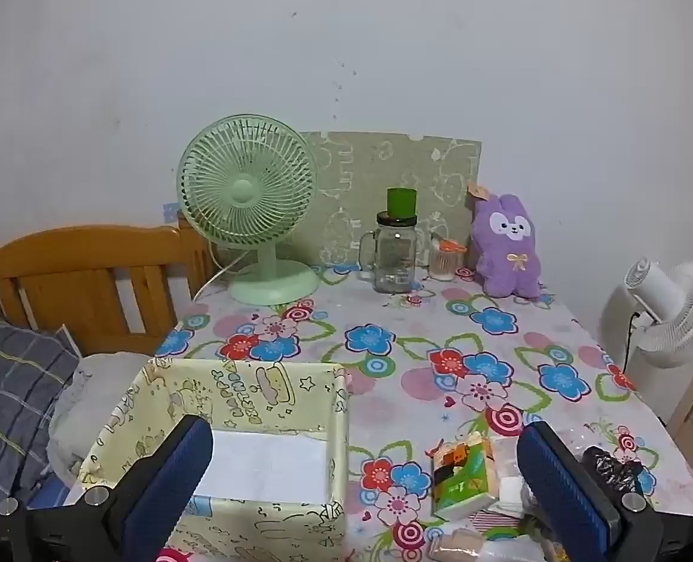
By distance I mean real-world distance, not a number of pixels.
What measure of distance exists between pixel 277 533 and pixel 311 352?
316 millimetres

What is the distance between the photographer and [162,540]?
63 millimetres

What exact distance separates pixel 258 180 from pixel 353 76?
0.320 meters

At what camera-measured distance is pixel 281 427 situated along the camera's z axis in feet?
1.114

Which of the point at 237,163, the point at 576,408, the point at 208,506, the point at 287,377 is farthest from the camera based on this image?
the point at 237,163

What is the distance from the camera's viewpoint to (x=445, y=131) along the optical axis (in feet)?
2.238

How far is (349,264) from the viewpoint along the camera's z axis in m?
0.802

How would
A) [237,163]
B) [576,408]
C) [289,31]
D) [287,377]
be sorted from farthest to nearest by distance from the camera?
[289,31], [237,163], [576,408], [287,377]

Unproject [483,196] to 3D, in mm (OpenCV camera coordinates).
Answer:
(279, -178, 709)

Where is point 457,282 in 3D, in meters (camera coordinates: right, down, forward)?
(0.224, 0.001, 0.722)

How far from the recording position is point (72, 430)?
17.51 inches

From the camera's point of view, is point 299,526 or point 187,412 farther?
point 187,412

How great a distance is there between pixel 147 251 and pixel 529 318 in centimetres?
79.7

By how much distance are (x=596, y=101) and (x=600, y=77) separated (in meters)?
0.064

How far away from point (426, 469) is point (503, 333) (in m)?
0.300

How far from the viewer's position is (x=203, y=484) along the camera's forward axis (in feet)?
0.950

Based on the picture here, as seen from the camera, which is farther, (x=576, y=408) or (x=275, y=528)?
(x=576, y=408)

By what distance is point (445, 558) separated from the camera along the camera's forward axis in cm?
22.0

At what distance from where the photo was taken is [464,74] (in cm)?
63.0

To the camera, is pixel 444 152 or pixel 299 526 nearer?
pixel 299 526

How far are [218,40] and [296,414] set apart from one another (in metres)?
0.710

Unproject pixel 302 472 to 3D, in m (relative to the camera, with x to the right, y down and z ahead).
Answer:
(-0.043, 0.177, 0.309)

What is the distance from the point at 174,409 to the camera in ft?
1.102
